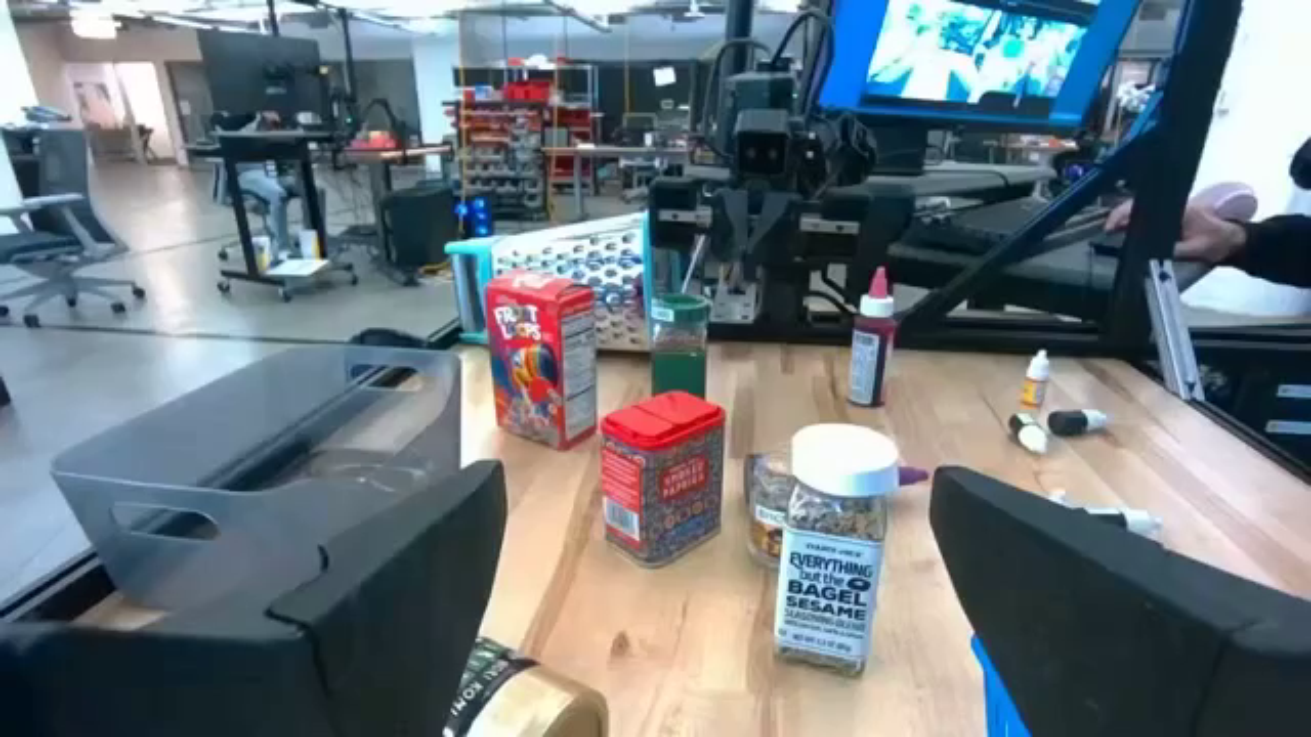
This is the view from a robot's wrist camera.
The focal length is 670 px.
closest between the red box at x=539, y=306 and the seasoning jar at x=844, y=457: the seasoning jar
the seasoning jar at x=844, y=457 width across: 4.4cm
